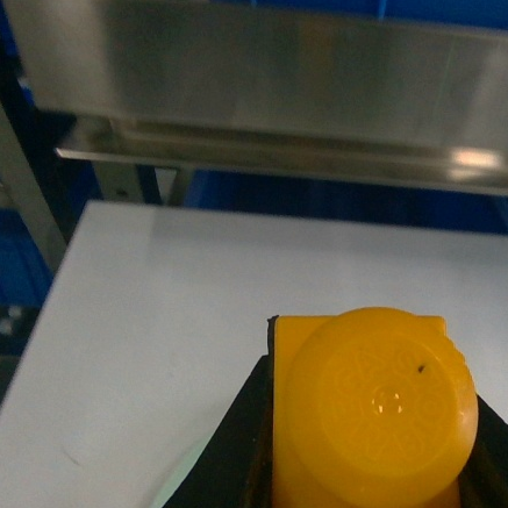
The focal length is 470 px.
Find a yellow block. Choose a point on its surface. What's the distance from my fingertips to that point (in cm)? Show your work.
Where the fingertips would meet: at (346, 375), depth ≈ 10.0 cm
Yellow block: at (377, 410), depth ≈ 6.5 cm
Forward = object depth - fingertip depth = 6.5 - 10.0 = -3.5 cm
Right of the fingertips ≈ 0.1 cm
Down from the fingertips ≈ -0.3 cm
Straight-line distance = √(forward² + right² + down²) = √((-3.5)² + 0.1² + (-0.3)²) = 3.5 cm
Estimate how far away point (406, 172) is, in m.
0.31
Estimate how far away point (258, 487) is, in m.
0.07
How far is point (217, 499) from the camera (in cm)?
6.1
